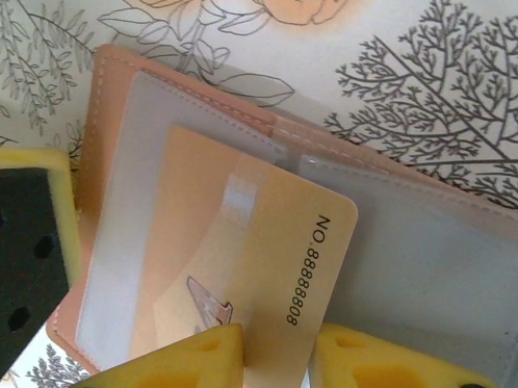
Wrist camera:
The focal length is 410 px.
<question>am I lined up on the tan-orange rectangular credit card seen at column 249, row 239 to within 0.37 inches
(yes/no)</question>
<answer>no</answer>
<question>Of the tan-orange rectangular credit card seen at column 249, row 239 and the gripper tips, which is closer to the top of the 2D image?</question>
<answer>the tan-orange rectangular credit card seen at column 249, row 239</answer>
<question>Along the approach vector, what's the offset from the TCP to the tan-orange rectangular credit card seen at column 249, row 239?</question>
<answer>0.9 centimeters</answer>
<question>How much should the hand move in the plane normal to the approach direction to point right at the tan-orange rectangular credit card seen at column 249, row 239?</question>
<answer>left 0.6 centimeters, up 2.2 centimeters</answer>
